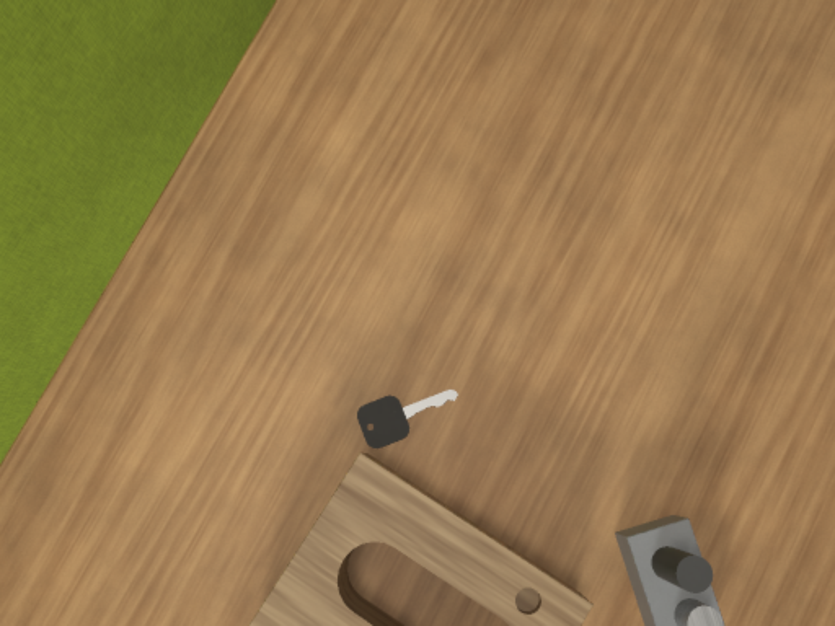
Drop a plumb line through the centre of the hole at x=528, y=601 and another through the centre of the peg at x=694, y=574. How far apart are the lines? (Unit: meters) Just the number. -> 0.08
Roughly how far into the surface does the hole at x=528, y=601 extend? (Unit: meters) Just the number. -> 0.01
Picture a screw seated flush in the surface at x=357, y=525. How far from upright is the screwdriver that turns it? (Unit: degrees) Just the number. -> 0
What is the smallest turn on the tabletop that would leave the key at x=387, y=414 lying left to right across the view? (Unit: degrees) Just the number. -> 21
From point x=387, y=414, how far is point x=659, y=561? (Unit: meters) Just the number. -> 0.17
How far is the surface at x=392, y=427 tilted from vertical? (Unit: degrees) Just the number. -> 90
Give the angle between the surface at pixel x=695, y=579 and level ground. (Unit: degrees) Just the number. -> 0
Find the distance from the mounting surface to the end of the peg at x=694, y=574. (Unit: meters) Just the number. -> 0.05
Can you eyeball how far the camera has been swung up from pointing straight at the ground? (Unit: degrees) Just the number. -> 10
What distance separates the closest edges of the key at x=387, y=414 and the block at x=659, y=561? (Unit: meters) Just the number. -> 0.12
